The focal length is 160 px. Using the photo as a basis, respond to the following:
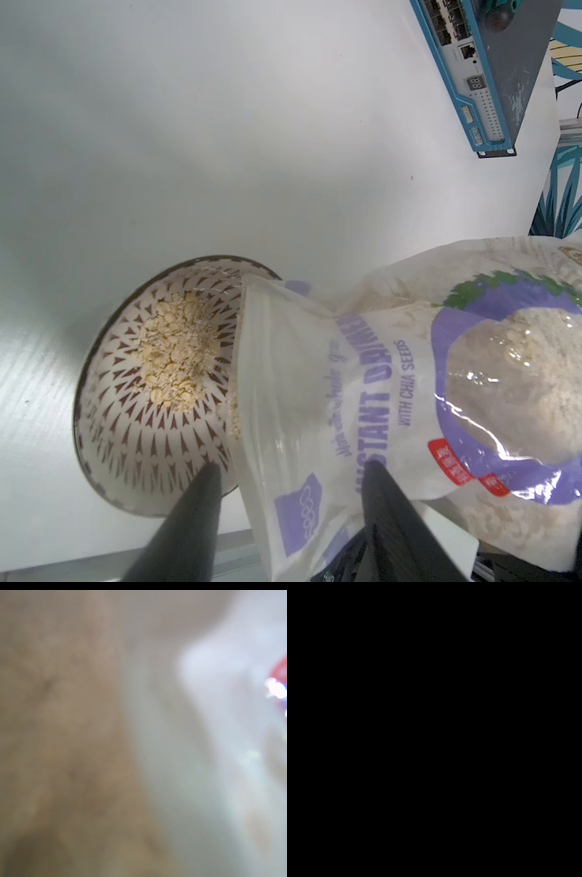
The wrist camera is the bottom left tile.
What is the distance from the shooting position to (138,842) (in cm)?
11.3

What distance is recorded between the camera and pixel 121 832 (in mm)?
98

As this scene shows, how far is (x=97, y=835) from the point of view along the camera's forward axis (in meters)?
0.091

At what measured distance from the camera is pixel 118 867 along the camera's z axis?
64mm

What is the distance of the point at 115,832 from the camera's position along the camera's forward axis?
9.9 centimetres
